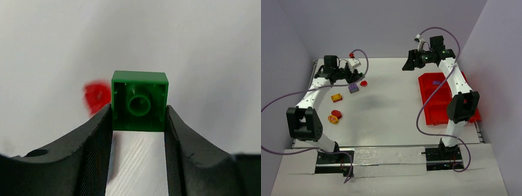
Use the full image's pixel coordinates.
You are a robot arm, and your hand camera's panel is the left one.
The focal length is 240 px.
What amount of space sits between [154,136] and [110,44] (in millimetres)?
154

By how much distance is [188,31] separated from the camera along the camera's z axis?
1.151ft

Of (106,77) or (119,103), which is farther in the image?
(106,77)

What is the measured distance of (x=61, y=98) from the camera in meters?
0.368

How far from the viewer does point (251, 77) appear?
1.073ft

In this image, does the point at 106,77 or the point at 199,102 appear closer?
the point at 199,102

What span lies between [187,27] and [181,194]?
0.320 meters

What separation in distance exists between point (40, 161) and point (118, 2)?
354 mm

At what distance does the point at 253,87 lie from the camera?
32.5cm

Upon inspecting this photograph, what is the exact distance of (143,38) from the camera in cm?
36.0

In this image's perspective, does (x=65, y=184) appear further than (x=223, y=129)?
No

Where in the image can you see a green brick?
(139,101)

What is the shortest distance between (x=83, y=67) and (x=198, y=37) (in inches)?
7.16

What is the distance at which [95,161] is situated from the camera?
10.0 cm

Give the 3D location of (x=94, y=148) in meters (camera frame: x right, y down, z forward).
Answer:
(-0.014, 0.020, 0.098)

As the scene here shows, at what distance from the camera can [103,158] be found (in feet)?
0.380

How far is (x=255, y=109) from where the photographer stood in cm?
32.1

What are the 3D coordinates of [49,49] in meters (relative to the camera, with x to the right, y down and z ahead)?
(-0.130, -0.079, 0.382)
